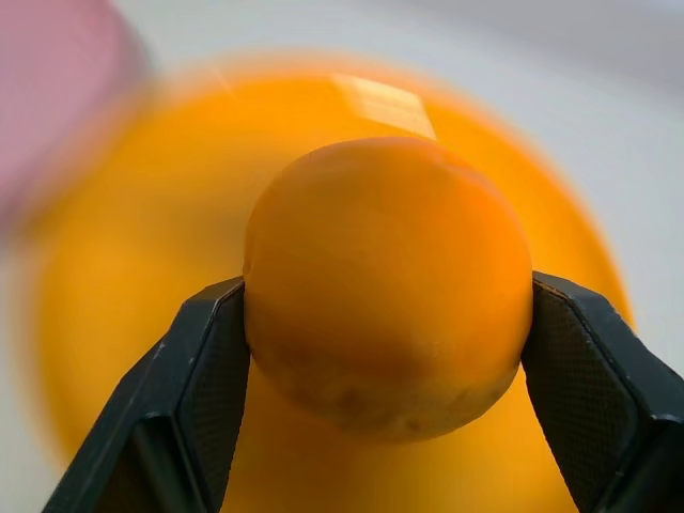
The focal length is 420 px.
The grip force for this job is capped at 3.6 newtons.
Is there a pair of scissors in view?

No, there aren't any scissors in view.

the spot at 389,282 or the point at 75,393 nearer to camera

spot at 389,282

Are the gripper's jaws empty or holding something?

They're holding something, with one jaw pressed against each side of it.

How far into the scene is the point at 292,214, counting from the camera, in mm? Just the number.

80

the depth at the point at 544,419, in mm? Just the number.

80

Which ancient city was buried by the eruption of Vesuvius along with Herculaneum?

Pompeii

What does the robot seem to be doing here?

It seems to be picking up a round orange object from an orange dish or setting it down there.

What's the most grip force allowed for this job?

The grip force can go up to 3.6 newtons.

